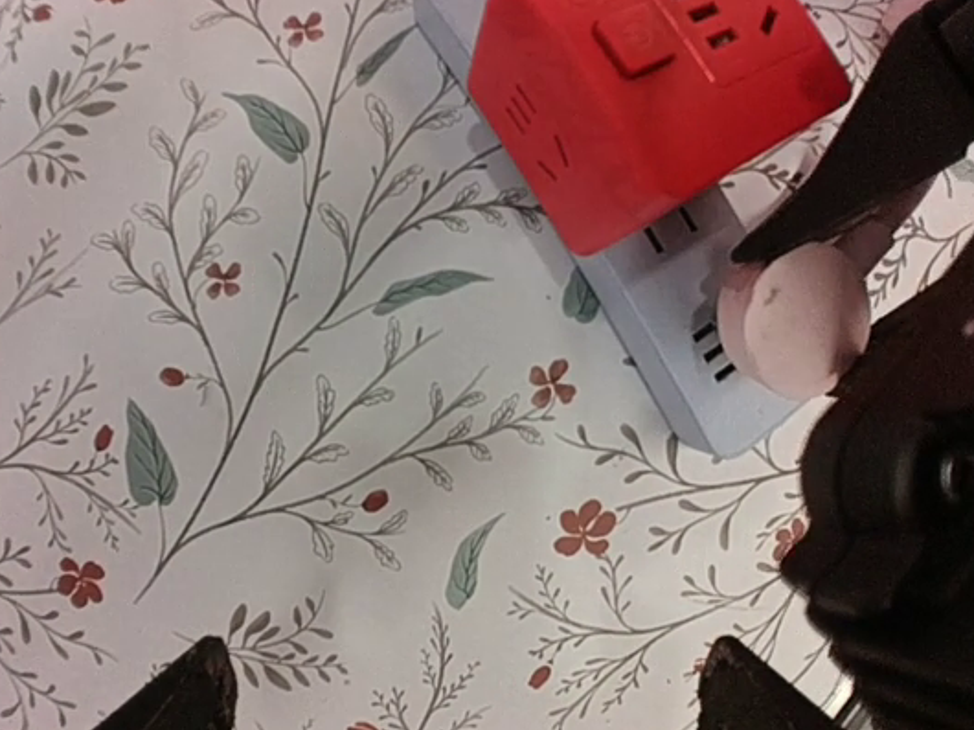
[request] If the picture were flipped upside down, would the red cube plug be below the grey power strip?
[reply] Yes
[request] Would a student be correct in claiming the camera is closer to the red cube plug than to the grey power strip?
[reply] Yes
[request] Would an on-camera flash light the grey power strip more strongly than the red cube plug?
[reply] No
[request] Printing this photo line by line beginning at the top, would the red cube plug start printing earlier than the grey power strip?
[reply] Yes
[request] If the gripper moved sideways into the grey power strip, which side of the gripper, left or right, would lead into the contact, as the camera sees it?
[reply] Right
